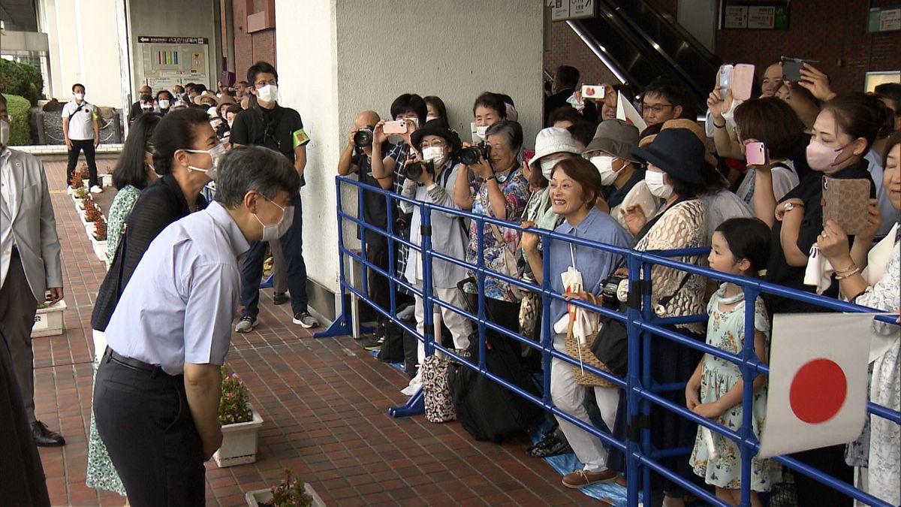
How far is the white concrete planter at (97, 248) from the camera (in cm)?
1018.0
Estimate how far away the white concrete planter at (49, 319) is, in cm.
748.8
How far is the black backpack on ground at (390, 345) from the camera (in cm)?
666.4
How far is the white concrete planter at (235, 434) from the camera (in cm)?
498.4
